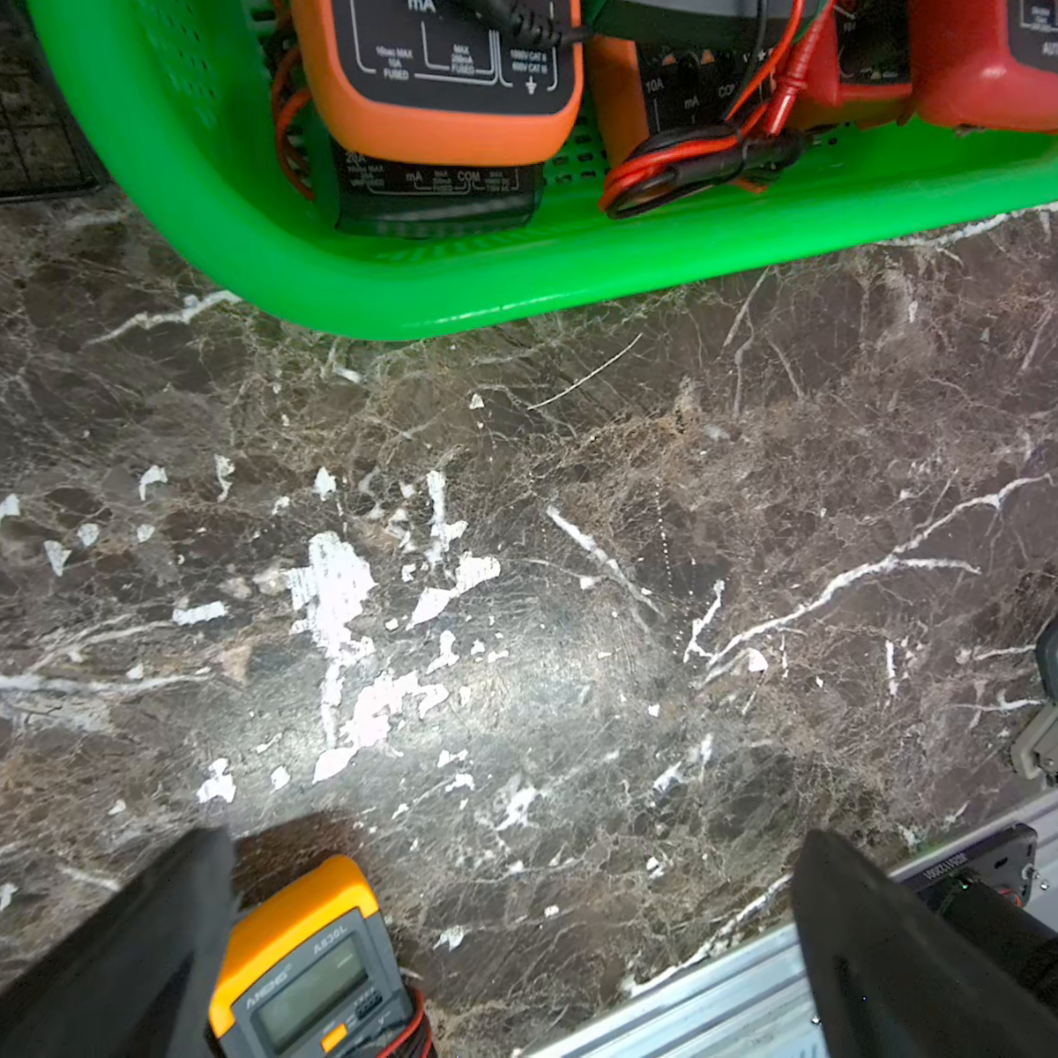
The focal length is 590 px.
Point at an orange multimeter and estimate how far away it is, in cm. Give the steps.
Location: (428, 93)
Edge pixels: (308, 83), (581, 83)
Span in pixels = 581 - 308 = 273 px
Real span ≈ 7.3 cm
Depth = focal length * real span / span in pixels = 590 * 7.3 / 273 = 15.8 cm
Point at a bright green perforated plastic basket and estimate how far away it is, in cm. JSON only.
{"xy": [158, 63], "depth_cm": 13.3}
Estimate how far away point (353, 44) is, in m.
0.144
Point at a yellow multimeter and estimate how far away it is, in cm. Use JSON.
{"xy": [311, 994], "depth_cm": 23.7}
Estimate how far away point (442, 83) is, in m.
0.152
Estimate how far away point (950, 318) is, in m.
0.350
